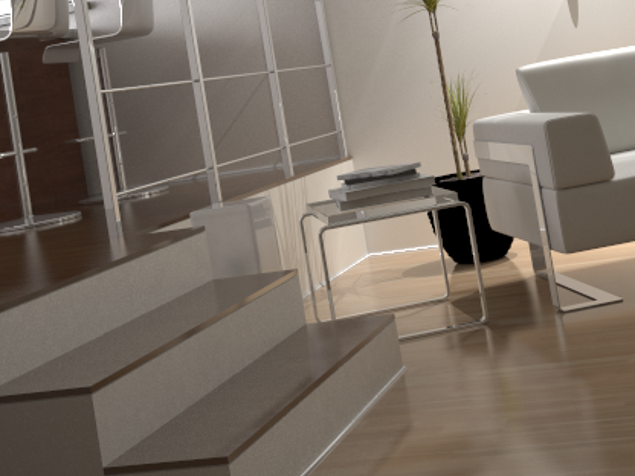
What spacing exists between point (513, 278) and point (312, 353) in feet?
5.39

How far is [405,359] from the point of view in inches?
149

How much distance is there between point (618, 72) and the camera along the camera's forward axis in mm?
4522

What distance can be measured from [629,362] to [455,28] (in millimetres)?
2758

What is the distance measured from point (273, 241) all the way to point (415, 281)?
45.4 inches

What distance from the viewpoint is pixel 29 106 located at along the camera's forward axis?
5.93m

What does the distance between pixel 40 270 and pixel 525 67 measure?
6.40 ft

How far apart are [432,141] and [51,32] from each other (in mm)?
1792

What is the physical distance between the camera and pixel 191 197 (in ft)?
16.5

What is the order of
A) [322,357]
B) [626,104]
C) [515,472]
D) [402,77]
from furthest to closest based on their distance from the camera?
1. [402,77]
2. [626,104]
3. [322,357]
4. [515,472]

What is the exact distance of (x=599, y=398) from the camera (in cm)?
303

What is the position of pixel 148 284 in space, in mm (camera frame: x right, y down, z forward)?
(-418, 109, 3416)

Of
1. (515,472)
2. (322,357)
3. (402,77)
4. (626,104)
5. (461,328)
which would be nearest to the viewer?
(515,472)

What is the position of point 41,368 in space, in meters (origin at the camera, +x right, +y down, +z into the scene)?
(-0.57, 0.26, 2.87)

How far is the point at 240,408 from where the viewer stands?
2.88 m

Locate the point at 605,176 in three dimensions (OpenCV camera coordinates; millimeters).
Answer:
(834, -178, 3872)

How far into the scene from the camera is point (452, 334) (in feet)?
13.1

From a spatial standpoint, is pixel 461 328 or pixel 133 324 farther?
pixel 461 328

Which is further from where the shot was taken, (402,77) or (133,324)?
(402,77)

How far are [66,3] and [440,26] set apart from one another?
1672mm

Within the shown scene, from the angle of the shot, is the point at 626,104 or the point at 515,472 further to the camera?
the point at 626,104

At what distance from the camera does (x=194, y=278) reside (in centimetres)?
368

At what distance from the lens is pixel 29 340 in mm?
2871
